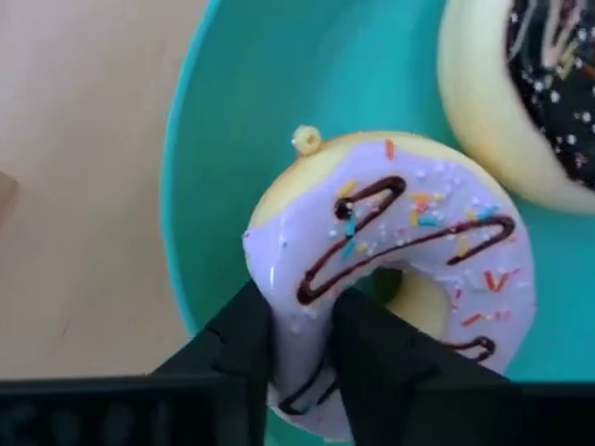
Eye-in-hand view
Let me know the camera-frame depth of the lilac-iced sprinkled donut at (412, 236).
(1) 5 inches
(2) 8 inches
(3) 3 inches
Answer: 3
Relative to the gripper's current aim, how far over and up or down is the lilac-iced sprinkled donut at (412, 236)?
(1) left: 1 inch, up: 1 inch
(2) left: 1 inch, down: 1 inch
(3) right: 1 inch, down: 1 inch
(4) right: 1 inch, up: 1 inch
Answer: 4
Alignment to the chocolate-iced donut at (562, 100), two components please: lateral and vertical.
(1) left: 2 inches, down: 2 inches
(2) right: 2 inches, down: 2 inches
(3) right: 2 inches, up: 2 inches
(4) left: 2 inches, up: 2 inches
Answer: 3
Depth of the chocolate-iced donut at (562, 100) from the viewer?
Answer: 4 inches
